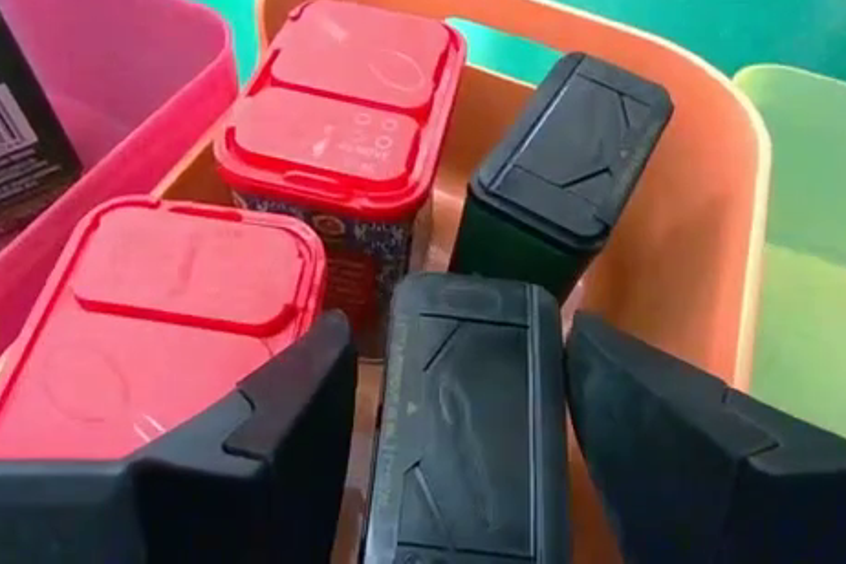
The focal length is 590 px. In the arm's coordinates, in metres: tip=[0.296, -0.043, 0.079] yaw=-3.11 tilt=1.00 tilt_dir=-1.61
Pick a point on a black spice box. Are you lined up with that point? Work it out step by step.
Black spice box: pixel (462, 400)
Going straight down, the gripper lands at: (457, 343)
Gap right in the image ≈ -0.001 m
Gap up in the image ≈ -0.014 m
Image right, in the arm's axes = (cos(yaw), sin(yaw)) = (cos(-3.11), sin(-3.11)) = (-1.000, -0.032)
Image up, in the arm's axes = (-sin(yaw), cos(yaw)) = (0.032, -1.000)
Move = gap right · image right + gap up · image up = -0.001 · (-1.000, -0.032) + (-0.014) · (0.032, -1.000) = (0.001, 0.014) m
Goal = tip + move = (0.296, -0.043) + (0.001, 0.014) = (0.297, -0.029) m
Length of the move = √(0.001² + 0.014²) = 0.014 m
Lined up (within 0.02 m)? 0.014 < 0.02, so yes
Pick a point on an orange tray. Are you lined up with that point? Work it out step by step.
Orange tray: pixel (727, 145)
Going straight down, the gripper lands at: (457, 343)
Gap right in the image ≈ 0.071 m
Gap up in the image ≈ 0.056 m
Image right, in the arm's axes = (cos(yaw), sin(yaw)) = (cos(-3.11), sin(-3.11)) = (-1.000, -0.032)
Image up, in the arm's axes = (-sin(yaw), cos(yaw)) = (0.032, -1.000)
Move = gap right · image right + gap up · image up = 0.071 · (-1.000, -0.032) + 0.056 · (0.032, -1.000) = (-0.069, -0.058) m
Goal = tip + move = (0.296, -0.043) + (-0.069, -0.058) = (0.227, -0.101) m
Length of the move = √((-0.069)² + (-0.058)²) = 0.090 m
Lined up (within 0.02 m)? 0.090 ≥ 0.02, so no
